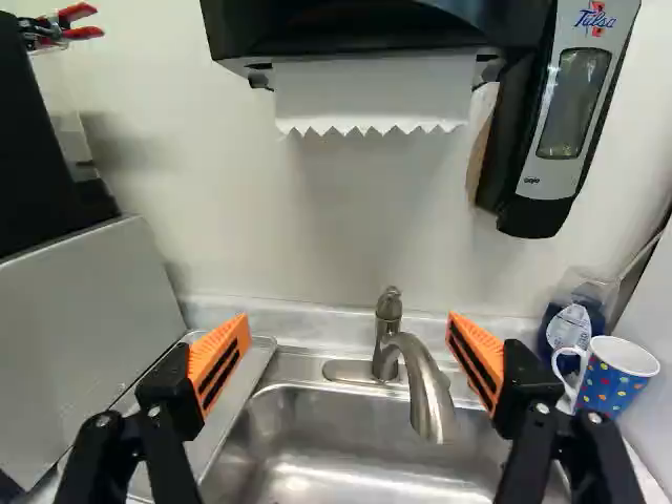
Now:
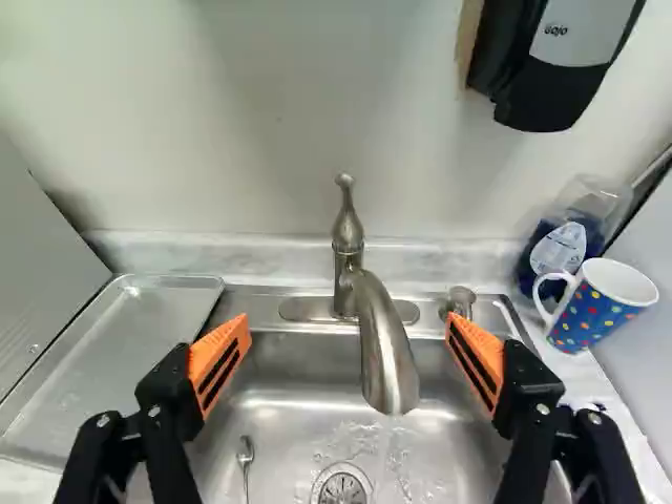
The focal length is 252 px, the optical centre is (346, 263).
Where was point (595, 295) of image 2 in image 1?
[604, 367]
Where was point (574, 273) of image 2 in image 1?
[585, 348]
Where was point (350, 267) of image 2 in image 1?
[390, 332]
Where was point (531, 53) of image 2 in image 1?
[517, 192]
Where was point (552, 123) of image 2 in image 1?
[540, 232]
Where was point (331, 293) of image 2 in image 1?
[370, 358]
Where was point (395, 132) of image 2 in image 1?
[425, 233]
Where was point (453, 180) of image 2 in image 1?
[471, 267]
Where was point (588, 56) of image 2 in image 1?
[556, 194]
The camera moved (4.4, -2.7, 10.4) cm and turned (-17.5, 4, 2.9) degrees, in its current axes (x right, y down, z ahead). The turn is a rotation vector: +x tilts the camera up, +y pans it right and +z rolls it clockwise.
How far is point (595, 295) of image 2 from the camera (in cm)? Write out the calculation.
Match in image 1: (604, 367)
Lens distortion: too large to triangulate
Estimated depth ≈ 32.5 cm
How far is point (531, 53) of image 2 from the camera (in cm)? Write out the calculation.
Match in image 1: (517, 192)
Lens distortion: too large to triangulate
Estimated depth ≈ 21.9 cm
